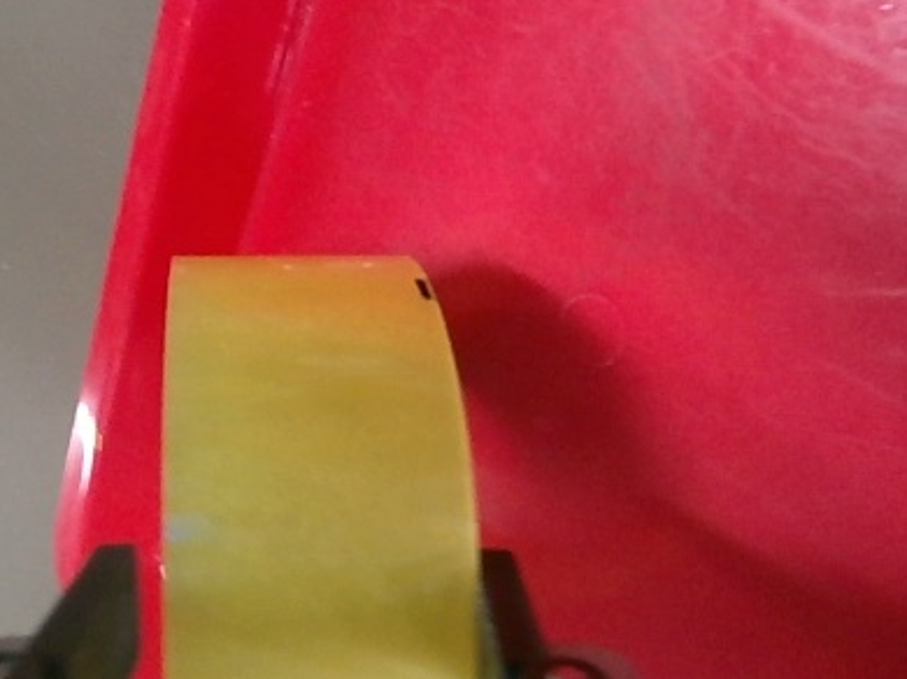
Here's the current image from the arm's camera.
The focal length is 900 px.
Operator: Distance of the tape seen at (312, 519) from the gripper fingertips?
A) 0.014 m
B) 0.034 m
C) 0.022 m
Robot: B
